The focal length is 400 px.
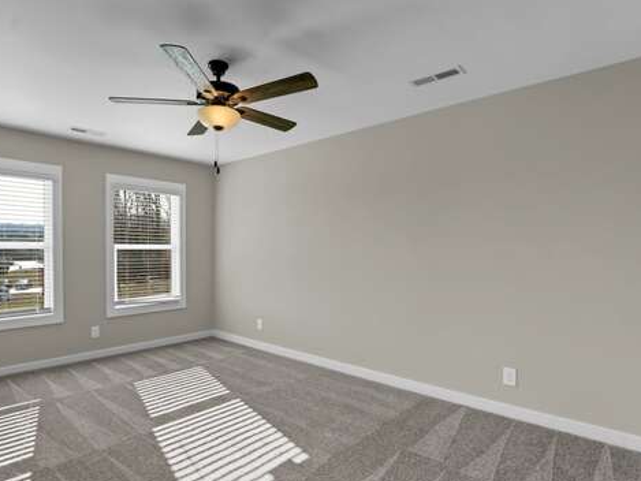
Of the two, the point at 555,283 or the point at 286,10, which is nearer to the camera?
the point at 286,10

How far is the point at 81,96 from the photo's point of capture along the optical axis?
306 centimetres

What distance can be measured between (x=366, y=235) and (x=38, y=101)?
10.6 feet

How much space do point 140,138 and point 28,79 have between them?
5.17 ft

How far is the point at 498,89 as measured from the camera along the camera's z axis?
334cm

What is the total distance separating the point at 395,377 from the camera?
393cm

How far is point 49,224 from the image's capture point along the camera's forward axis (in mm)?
4066

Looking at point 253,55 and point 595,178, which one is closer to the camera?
point 253,55

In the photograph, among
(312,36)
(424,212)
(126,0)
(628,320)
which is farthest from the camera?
(424,212)

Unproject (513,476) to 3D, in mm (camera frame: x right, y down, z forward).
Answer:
(1110, 1387, 2475)

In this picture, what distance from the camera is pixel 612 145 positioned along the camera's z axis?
2.99 meters

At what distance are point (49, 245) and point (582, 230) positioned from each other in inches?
193

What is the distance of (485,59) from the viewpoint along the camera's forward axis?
2830 mm

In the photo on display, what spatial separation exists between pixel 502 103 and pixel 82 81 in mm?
3250

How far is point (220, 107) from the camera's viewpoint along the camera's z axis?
2.51 metres

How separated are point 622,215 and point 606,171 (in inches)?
12.4

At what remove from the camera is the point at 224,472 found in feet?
7.52

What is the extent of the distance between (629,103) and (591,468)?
7.69ft

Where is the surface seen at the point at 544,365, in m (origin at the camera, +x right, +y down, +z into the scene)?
(1.64, 0.94, 3.19)

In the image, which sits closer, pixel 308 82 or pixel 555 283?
pixel 308 82

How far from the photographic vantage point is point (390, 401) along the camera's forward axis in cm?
355

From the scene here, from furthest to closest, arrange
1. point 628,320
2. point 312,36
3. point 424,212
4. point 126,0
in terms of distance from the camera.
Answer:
point 424,212 → point 628,320 → point 312,36 → point 126,0

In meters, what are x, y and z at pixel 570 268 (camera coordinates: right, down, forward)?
(1.77, 0.21, 3.12)
